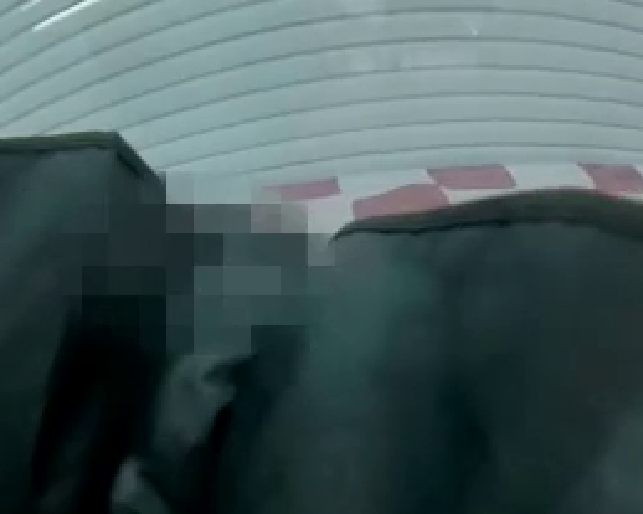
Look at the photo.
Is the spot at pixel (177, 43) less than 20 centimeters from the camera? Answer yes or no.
No
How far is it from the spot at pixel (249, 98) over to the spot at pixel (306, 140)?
Roughly 8.7 centimeters
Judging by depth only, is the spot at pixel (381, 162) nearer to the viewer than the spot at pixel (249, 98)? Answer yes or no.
No
